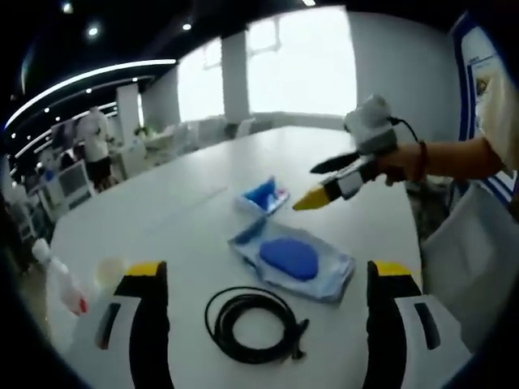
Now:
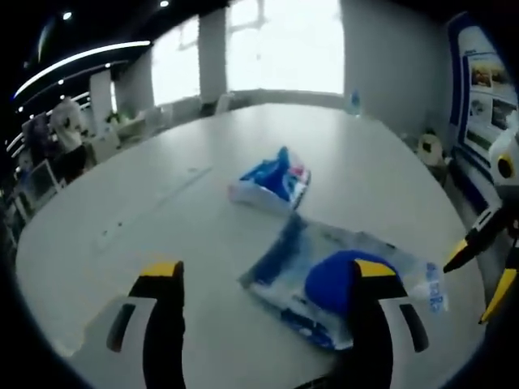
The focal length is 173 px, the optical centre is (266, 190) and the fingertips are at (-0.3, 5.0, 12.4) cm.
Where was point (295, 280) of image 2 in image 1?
[256, 246]
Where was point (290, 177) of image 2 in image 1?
[272, 196]
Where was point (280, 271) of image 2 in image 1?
[249, 241]
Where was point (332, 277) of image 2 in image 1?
[273, 248]
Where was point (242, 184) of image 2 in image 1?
[241, 199]
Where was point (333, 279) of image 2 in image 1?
[274, 248]
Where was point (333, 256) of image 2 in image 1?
[278, 239]
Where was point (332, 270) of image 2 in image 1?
[274, 244]
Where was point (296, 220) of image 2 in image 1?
[263, 219]
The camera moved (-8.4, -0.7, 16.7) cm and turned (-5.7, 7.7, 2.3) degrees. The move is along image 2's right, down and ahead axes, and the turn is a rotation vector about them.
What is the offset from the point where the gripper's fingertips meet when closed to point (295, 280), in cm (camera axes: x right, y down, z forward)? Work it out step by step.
Match in image 1: (256, 246)
Lens distortion: too large to triangulate
Depth ≈ 13.8 cm
Right of the camera ≈ 2.6 cm
Down from the camera ≈ 8.1 cm
Offset = (right, down, depth) - fingertips = (2.6, 8.1, 13.8) - (-0.3, 5.0, 12.4) = (2.9, 3.1, 1.4) cm
Between the fingers? no
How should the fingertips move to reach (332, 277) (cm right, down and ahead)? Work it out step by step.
Match in image 1: (273, 248)
Lens distortion: too large to triangulate
Depth ≈ 13.6 cm
Right of the camera ≈ 6.1 cm
Down from the camera ≈ 8.1 cm
Offset = (right, down, depth) - fingertips = (6.1, 8.1, 13.6) - (-0.3, 5.0, 12.4) = (6.4, 3.1, 1.2) cm
Between the fingers? no
